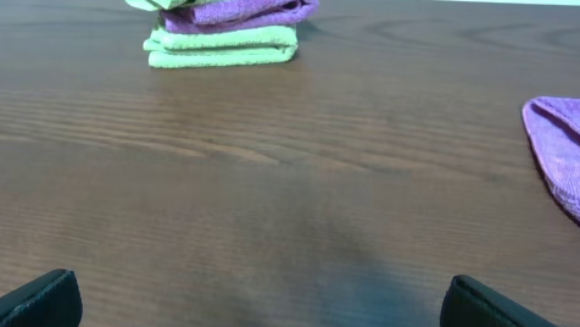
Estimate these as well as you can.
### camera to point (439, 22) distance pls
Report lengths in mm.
About 507 mm from the camera.

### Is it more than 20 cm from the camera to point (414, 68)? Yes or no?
Yes.

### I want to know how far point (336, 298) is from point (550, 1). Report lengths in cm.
That's roughly 58.2 cm.

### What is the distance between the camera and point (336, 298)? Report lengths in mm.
Estimated at 242 mm.

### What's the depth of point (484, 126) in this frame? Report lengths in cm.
36.2 cm from the camera.

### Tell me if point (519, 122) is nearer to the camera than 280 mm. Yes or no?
No.

